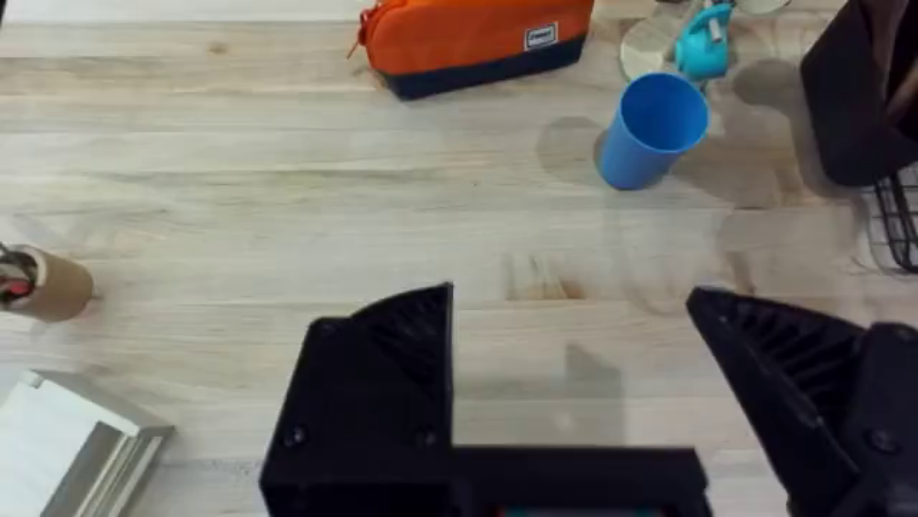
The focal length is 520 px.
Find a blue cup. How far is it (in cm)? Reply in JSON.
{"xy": [653, 129], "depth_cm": 50.3}
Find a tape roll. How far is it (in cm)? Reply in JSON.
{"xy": [42, 285], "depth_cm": 45.6}
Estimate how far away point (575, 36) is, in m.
0.542
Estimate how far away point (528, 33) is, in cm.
51.7
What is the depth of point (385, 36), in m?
0.495
